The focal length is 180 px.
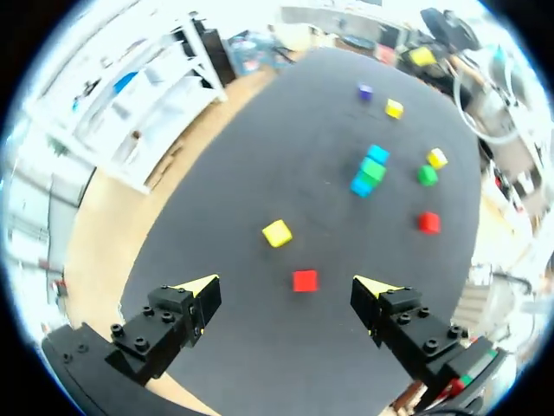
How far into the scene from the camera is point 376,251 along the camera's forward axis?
280 millimetres

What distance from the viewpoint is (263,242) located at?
307mm

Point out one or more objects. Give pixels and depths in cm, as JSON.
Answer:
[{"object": "red cube", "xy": [303, 279], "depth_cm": 25.5}, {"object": "yellow cube", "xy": [277, 232], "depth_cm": 28.0}]

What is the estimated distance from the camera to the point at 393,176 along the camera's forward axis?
0.32m

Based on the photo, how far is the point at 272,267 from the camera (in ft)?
0.96

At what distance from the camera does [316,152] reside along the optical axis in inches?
13.66

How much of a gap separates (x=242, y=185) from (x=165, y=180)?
1299 millimetres

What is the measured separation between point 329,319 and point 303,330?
47mm

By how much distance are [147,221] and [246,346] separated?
4.617 feet

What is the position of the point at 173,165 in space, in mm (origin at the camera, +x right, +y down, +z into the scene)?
(-935, -392, 1287)

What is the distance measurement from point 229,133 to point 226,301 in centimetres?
35.8

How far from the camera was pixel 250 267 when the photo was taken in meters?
0.30

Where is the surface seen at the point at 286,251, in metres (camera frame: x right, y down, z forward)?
(0.003, 0.066, 0.298)

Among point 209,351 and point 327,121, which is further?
point 327,121

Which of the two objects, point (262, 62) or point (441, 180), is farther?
point (262, 62)

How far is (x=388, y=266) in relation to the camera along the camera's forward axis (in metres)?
0.27

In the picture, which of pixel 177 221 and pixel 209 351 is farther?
pixel 177 221

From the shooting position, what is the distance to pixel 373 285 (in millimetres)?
88
